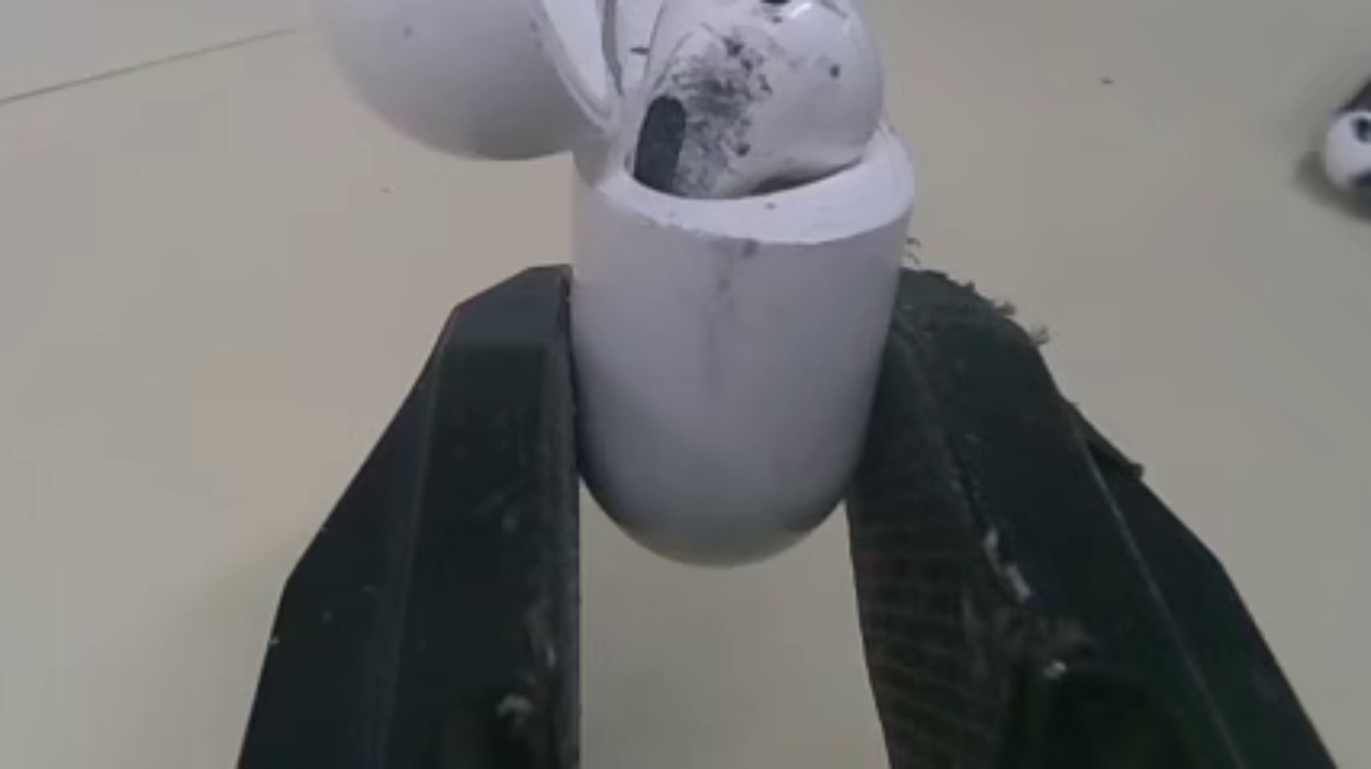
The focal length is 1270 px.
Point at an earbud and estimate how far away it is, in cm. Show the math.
Pixel: (767, 65)
Opposite edges: (648, 61), (883, 100)
Span in pixels = √((883 − 648)² + (100 − 61)²) = 238 px
Actual span ≈ 1.4 cm
Depth = focal length × actual span ÷ span in pixels = 1270 × 1.4 ÷ 238 = 7.5 cm
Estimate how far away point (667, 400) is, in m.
0.074
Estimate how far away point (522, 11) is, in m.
0.067
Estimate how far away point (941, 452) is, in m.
0.067
